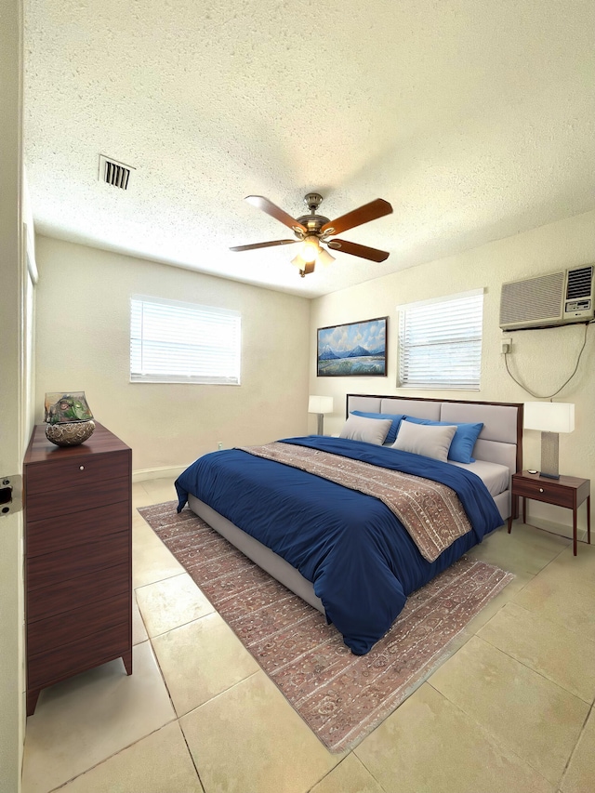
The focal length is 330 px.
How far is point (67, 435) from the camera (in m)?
1.470
